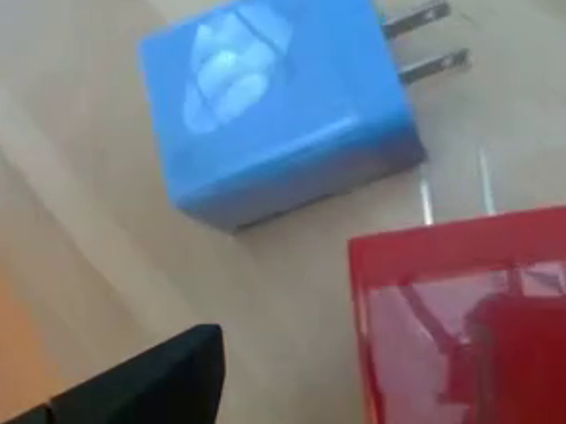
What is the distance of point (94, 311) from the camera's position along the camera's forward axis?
0.171m

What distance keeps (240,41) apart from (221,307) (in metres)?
0.064

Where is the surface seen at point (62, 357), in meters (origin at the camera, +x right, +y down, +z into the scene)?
(-0.057, 0.038, 0.171)

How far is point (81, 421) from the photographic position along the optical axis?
73 millimetres

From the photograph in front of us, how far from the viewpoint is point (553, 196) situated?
5.34 inches

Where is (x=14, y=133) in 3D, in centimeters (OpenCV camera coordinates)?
(-7.7, -2.3, 19.6)

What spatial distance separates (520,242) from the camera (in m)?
0.111

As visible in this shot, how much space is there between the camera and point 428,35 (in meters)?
0.157

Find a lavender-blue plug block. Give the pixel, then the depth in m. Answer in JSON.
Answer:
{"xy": [279, 85], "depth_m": 0.137}

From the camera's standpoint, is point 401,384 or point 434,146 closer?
point 401,384

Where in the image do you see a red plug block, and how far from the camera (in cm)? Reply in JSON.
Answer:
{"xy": [488, 363], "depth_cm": 10.8}

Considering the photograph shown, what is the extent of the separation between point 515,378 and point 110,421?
0.068 m

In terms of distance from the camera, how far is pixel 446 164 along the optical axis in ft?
0.481

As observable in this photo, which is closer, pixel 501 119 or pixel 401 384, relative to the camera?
pixel 401 384

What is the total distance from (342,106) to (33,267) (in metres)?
0.102

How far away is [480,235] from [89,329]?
4.21 inches

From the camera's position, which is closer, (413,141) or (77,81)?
(413,141)

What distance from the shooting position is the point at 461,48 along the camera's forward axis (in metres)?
0.148

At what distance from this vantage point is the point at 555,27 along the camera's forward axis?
0.145m
